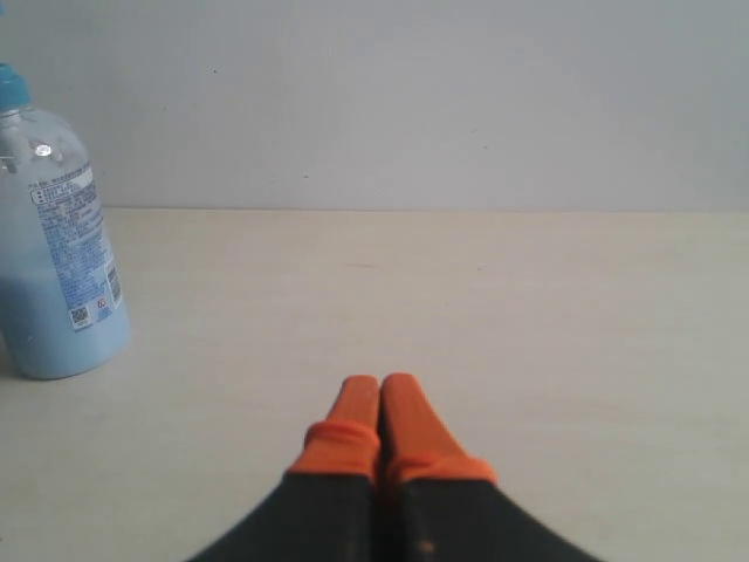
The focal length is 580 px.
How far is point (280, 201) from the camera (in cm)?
70.1
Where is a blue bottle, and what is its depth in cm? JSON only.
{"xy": [59, 259], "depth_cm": 39.6}
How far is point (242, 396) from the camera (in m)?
0.415
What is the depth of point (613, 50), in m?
0.595
